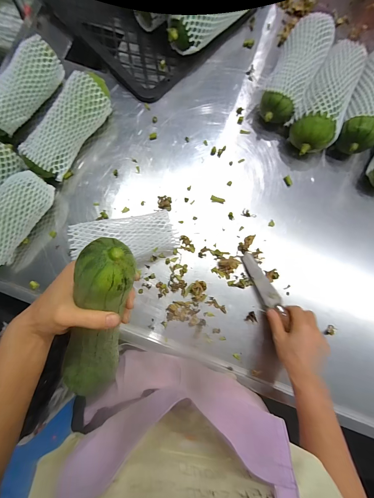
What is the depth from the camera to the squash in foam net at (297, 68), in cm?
47.9
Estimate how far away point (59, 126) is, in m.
0.443
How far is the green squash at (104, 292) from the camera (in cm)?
27.9
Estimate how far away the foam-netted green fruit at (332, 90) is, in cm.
47.4
